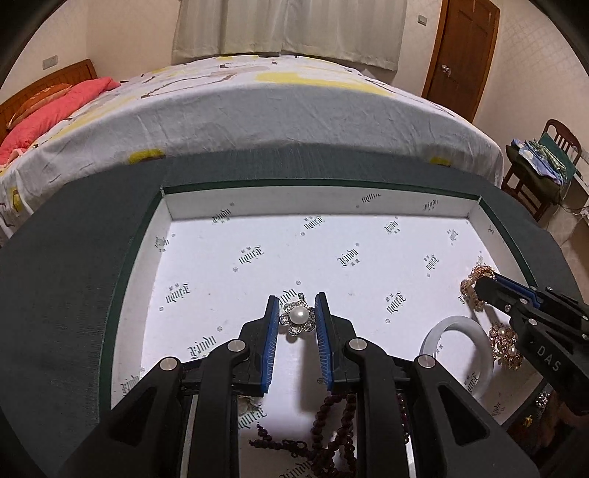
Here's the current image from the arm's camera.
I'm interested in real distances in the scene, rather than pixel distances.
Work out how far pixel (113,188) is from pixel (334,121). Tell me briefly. The estimated distance from pixel (334,121) to pixel (113,188) is 35.4 centimetres.
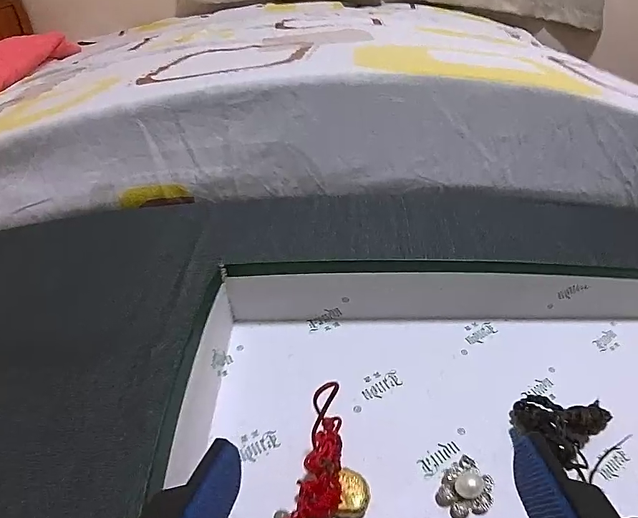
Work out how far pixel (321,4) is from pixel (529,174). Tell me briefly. The estimated distance from pixel (529,174) to pixel (321,4) is 135.1 centimetres.
